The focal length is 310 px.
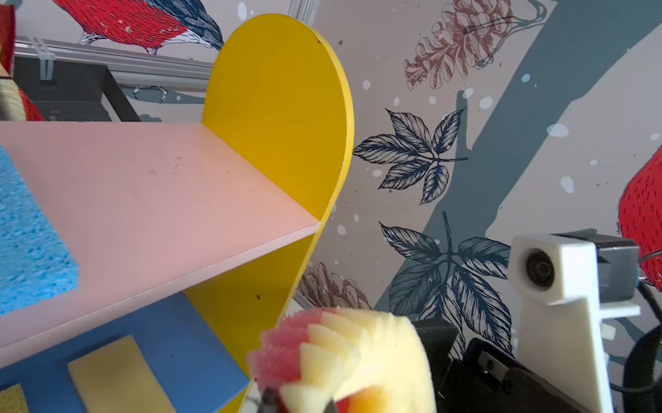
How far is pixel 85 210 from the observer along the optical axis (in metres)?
0.185

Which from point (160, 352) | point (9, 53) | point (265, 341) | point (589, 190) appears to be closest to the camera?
point (265, 341)

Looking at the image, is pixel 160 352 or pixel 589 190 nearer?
pixel 160 352

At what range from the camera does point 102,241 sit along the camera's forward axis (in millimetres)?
172

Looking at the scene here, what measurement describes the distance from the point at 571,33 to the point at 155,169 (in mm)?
549

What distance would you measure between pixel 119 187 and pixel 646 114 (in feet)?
2.008

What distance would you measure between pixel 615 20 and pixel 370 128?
348 mm

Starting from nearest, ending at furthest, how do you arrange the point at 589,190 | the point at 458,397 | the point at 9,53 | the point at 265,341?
1. the point at 265,341
2. the point at 458,397
3. the point at 9,53
4. the point at 589,190

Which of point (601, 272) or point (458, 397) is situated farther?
point (458, 397)

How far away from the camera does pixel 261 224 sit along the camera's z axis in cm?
25.5

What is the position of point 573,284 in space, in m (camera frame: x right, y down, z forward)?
(0.116, 0.036, 0.165)

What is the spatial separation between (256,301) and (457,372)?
0.235 meters

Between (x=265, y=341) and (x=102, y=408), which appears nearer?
(x=265, y=341)

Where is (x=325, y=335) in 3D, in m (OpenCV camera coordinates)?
(-0.002, 0.039, 0.099)

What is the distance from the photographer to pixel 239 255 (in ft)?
0.706

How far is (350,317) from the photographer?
0.373 ft

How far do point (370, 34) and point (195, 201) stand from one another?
50.3 centimetres

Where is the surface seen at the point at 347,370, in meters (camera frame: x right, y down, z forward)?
(0.004, 0.046, 0.091)

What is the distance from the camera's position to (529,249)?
0.615 feet

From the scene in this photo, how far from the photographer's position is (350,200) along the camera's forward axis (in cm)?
70.6

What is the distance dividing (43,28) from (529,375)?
57.8 cm

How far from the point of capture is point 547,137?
50.8 cm

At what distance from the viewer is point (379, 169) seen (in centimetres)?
65.3
